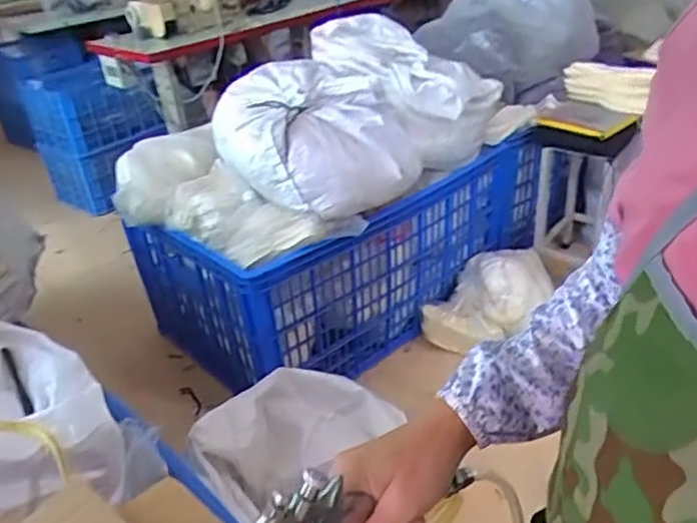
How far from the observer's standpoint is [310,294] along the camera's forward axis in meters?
1.53

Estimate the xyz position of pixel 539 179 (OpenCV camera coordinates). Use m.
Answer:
(0.642, -0.275, 2.030)

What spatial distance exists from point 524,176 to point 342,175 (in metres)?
0.82

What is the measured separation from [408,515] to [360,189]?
3.759 feet

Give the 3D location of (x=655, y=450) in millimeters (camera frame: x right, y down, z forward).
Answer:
(122, 75, 239)

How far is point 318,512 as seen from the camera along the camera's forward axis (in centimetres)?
35.4

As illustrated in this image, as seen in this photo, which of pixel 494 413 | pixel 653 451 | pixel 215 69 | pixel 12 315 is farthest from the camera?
pixel 215 69

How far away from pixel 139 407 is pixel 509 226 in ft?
4.25

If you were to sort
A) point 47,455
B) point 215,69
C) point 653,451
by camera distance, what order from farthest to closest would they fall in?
point 215,69 → point 47,455 → point 653,451

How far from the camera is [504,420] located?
0.41 meters

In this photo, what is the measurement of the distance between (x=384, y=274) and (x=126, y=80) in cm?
134.8

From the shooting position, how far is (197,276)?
1526 millimetres

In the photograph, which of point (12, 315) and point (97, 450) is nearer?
point (97, 450)

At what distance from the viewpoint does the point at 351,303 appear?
1.62 metres

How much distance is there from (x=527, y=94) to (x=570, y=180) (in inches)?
13.24

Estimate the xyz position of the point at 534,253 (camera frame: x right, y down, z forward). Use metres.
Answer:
(0.582, -0.024, 1.890)

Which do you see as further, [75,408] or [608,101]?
[608,101]

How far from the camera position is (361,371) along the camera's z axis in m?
1.76

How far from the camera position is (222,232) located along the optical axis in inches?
56.36

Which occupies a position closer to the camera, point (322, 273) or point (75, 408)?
point (75, 408)

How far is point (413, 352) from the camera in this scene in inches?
71.50

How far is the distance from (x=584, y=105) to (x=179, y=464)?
1.45 meters

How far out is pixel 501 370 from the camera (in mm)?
414
